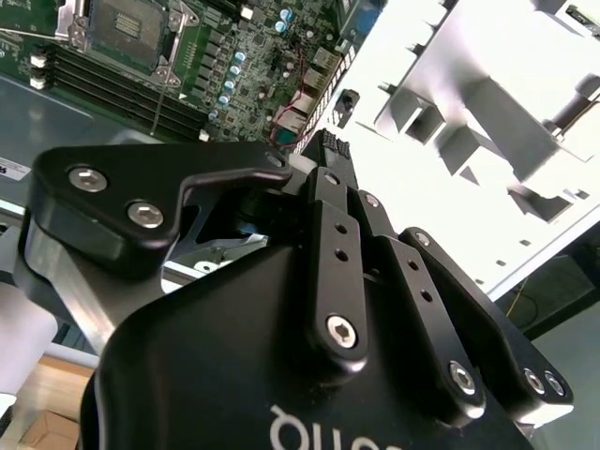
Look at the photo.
(1) Of the point at column 63, row 157 and the green motherboard at column 245, row 66, which is a longer way from the camera?
Options: the point at column 63, row 157 | the green motherboard at column 245, row 66
Solution: the green motherboard at column 245, row 66
(2) Tell me how far into the scene the point at column 489, row 348 sits, measured from the camera.
Options: 48 millimeters | 99 millimeters | 206 millimeters
Solution: 99 millimeters
(3) How far are the green motherboard at column 245, row 66 and the fixture tray at column 487, row 112 from each other?
Options: 431 millimeters | 208 millimeters
Solution: 208 millimeters
